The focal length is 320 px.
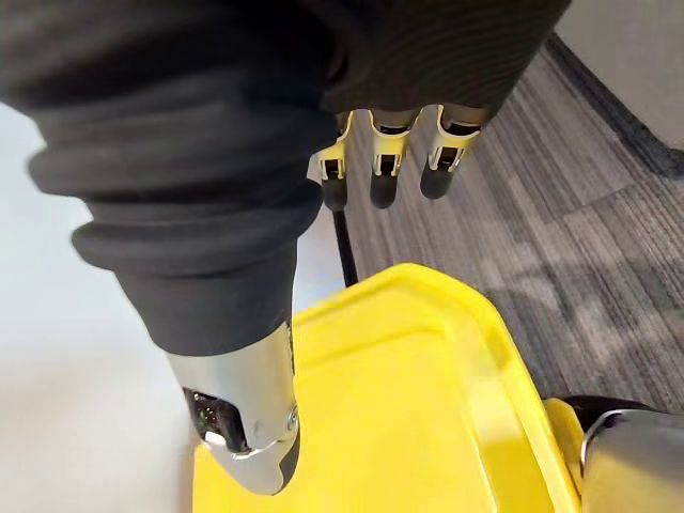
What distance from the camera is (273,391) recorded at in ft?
0.215

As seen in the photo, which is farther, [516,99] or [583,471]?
[516,99]

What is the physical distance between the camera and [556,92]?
0.604m

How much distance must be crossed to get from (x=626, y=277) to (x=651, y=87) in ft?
0.859

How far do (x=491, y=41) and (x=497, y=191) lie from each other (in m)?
0.636

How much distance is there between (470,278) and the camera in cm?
60.9

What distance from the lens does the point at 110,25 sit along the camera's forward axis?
0.036 metres

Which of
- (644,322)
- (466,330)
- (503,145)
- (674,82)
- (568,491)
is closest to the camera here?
(568,491)

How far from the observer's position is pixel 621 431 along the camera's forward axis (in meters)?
0.163

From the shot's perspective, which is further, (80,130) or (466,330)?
(466,330)

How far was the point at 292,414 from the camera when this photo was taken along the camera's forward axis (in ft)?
0.241

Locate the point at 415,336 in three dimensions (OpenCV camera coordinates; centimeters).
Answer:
(5.4, 4.6, 21.5)

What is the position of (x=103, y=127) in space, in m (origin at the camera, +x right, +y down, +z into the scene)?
(-0.031, -0.018, 0.043)

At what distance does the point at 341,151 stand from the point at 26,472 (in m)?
0.344

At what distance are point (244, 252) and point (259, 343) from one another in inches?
0.75

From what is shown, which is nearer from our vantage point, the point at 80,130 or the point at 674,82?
the point at 80,130

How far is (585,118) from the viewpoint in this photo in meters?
0.560

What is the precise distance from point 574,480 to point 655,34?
376 mm

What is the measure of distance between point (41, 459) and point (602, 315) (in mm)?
673

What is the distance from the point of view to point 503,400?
174mm

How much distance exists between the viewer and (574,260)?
0.513 m

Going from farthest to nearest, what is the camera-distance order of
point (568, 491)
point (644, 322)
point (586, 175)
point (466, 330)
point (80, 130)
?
point (586, 175) > point (644, 322) > point (466, 330) > point (568, 491) > point (80, 130)

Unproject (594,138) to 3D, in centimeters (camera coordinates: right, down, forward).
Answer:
(43.8, -21.7, 54.2)
